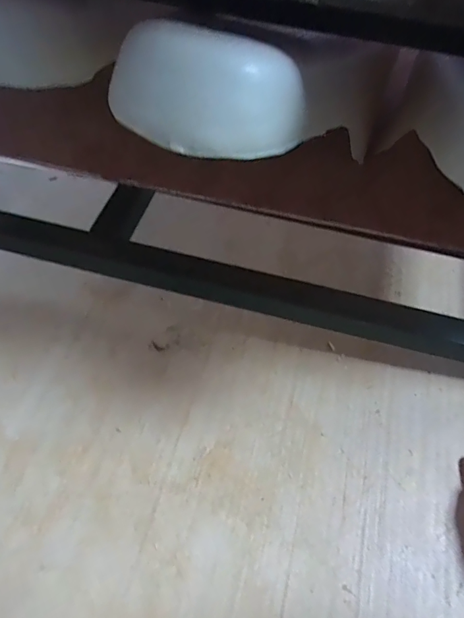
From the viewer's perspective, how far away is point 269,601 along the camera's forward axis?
0.461 m

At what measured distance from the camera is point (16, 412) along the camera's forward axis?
596 millimetres

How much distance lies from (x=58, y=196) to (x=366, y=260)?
23.52 inches

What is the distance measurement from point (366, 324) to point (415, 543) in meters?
0.249

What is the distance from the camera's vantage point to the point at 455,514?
500 millimetres

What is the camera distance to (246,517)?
0.505 metres

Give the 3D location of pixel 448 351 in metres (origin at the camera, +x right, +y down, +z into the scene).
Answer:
(0.267, 0.052, 0.537)

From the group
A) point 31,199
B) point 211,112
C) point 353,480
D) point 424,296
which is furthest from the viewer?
point 31,199

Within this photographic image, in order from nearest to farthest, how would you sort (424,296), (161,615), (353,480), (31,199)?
1. (161,615)
2. (353,480)
3. (424,296)
4. (31,199)

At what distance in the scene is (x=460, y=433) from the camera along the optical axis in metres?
0.548

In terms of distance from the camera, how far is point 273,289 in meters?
0.550

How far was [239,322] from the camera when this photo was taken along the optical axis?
0.660 meters

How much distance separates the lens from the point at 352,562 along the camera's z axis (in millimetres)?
477

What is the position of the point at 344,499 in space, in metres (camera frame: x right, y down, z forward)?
(0.132, 0.224, 0.511)

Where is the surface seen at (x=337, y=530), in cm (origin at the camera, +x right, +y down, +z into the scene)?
(12.0, 25.1, 49.4)

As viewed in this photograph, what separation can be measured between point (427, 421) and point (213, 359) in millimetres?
293

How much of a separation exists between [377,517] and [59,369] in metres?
0.463

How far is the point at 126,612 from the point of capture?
0.456 meters

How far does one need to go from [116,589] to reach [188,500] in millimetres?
114

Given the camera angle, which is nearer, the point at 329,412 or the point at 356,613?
the point at 356,613

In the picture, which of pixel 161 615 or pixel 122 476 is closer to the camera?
pixel 161 615

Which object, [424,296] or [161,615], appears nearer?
[161,615]

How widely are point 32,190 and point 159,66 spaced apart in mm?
737
